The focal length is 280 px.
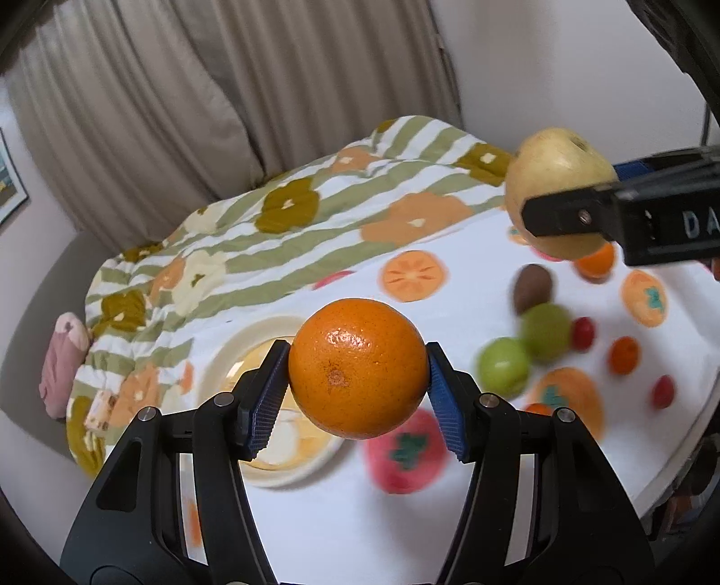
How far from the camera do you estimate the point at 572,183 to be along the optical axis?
0.301 ft

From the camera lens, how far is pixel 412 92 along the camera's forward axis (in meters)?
1.15

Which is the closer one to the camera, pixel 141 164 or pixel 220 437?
pixel 220 437

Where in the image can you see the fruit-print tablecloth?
[341, 517]

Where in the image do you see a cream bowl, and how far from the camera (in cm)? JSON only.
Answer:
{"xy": [234, 360], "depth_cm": 31.3}

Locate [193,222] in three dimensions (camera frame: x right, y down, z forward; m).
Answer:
(-0.763, -0.252, 1.118)

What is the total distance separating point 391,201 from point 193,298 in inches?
26.64

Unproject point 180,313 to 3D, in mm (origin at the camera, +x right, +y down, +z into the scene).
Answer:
(-560, 120, 747)

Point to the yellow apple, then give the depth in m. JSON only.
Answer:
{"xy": [558, 179], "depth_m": 0.097}

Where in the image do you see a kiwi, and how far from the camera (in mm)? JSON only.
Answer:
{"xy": [533, 288], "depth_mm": 240}

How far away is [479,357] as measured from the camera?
209mm

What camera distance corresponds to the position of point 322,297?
36.6cm

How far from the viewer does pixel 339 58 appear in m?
0.96

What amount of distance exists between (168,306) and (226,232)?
0.35 m

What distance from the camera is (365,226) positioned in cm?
73.7

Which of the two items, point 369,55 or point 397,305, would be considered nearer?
point 397,305

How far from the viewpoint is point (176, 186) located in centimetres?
105.3

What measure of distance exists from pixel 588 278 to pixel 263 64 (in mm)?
1306

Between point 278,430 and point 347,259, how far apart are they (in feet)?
1.54

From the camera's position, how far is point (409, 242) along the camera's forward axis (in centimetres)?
64.3
